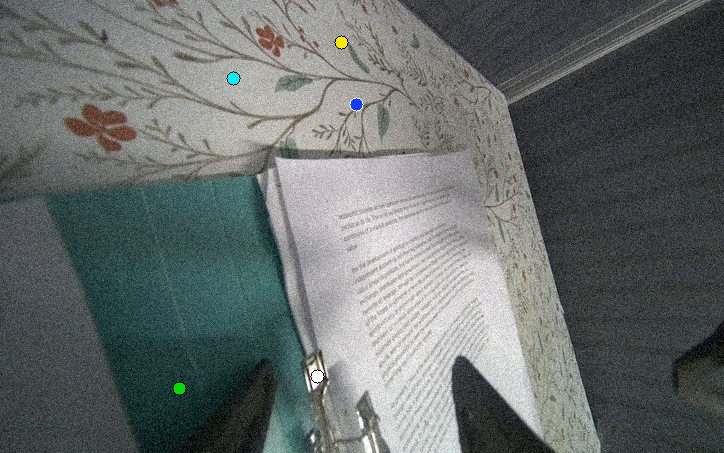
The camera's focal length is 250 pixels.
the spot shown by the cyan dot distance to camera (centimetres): 12
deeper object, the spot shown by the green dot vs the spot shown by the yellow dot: spot shown by the yellow dot
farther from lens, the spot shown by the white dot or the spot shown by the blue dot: spot shown by the blue dot
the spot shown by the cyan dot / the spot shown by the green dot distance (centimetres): 12
